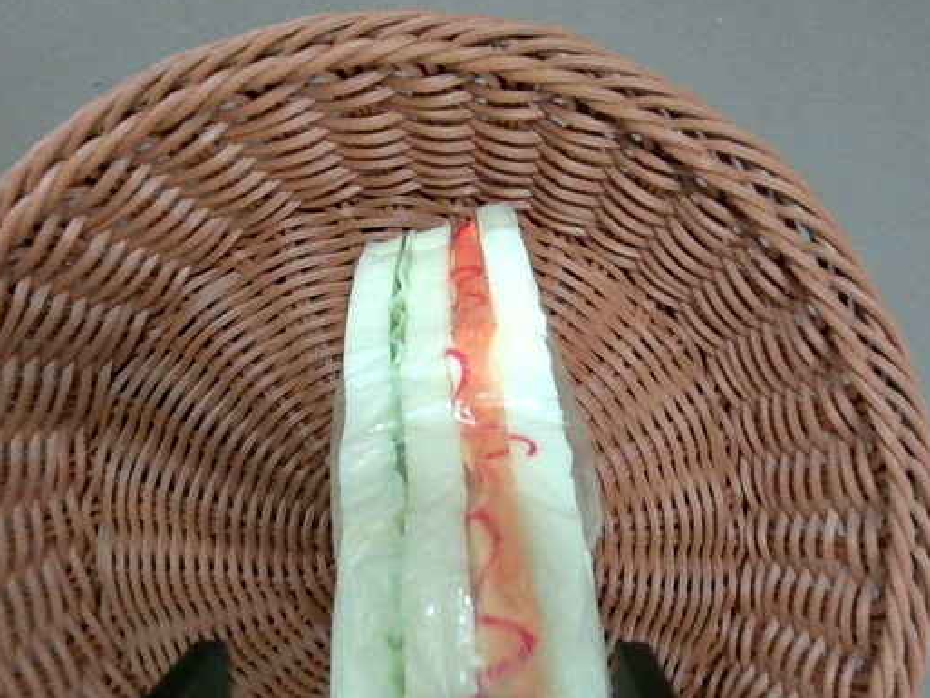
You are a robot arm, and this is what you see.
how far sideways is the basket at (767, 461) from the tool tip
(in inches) 4.0 inches right
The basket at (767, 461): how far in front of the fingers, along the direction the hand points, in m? 0.062 meters
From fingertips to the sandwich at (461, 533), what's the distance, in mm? 47 millimeters
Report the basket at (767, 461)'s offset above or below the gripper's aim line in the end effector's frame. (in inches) 1.3 inches up
